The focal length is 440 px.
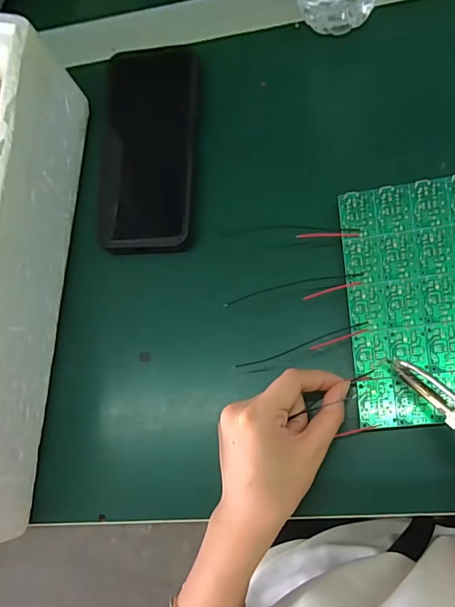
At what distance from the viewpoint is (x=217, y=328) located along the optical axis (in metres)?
0.350

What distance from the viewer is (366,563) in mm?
293

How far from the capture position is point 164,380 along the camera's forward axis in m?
0.355

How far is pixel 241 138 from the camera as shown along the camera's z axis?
39.4 cm

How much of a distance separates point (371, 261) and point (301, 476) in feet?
0.535

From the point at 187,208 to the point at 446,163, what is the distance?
202 mm

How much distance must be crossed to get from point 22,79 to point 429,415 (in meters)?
0.367

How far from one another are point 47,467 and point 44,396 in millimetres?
59

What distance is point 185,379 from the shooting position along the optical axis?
13.79 inches

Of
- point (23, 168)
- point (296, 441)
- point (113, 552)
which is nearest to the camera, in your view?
point (296, 441)

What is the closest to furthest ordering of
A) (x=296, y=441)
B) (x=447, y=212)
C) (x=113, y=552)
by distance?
1. (x=296, y=441)
2. (x=447, y=212)
3. (x=113, y=552)

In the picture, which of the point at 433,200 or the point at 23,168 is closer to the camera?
the point at 433,200

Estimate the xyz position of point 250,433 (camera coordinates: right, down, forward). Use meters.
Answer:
(0.015, 0.081, 0.252)

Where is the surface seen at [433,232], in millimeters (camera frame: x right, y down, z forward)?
(149, -46, 315)

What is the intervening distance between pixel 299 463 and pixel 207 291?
15.8 centimetres

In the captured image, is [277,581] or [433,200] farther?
[277,581]

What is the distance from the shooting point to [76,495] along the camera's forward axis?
350 millimetres

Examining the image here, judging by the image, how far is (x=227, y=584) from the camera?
10.04 inches

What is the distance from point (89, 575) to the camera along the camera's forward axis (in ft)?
3.601

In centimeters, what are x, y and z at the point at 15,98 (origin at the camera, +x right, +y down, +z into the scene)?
(-13.9, -12.9, 36.3)

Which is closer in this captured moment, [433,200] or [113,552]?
[433,200]

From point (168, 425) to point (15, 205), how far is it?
0.190 metres

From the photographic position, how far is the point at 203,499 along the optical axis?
12.78 inches
